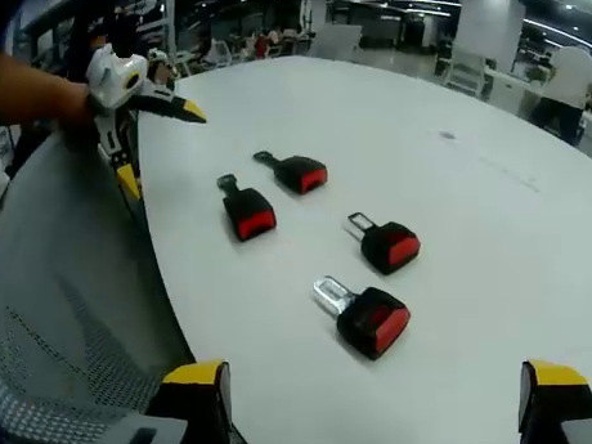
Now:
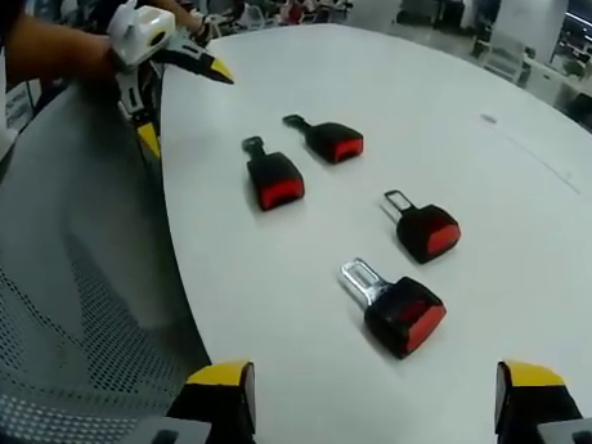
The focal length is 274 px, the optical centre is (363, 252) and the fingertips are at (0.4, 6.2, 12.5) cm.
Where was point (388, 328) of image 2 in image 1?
[358, 333]
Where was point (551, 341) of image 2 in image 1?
[521, 334]
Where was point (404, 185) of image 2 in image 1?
[367, 208]
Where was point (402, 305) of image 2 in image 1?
[368, 311]
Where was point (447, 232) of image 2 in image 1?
[406, 244]
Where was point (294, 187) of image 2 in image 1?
[266, 218]
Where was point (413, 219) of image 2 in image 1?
[375, 236]
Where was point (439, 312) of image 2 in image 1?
[403, 314]
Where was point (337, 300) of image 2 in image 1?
[312, 314]
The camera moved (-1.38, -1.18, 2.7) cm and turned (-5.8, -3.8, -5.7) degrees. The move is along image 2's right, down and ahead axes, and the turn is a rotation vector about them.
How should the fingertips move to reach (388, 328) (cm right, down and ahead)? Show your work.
In image 1: (358, 333)
Lens distortion: small
Without the rotation = (358, 333) rotated by (5.8, 3.8, 5.7) degrees = (370, 304)
Parallax in y = 304 - 328 = -24 px
Pixels from centre = 304 - 252 = 52 px
Depth = (focal length * move down - pixels from centre * move ahead) / parallax = (274 * (-1.18) - 52 * 2.7) / (-24) = (-323.32 - 140.4) / (-24) = -463.72 / (-24) = 19.3 cm
Right of the camera ≈ 1.8 cm
Down from the camera ≈ 5.5 cm
Offset = (right, down, depth) - fingertips = (1.8, 5.5, 19.3) - (0.4, 6.2, 12.5) = (1.4, -0.7, 6.8) cm
Between the fingers? no
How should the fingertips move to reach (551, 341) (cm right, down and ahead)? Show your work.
In image 1: (521, 334)
Lens distortion: too large to triangulate
Estimated depth ≈ 21.6 cm
Right of the camera ≈ 18.8 cm
Down from the camera ≈ 8.9 cm
Offset = (right, down, depth) - fingertips = (18.8, 8.9, 21.6) - (0.4, 6.2, 12.5) = (18.4, 2.7, 9.1) cm
Between the fingers? no
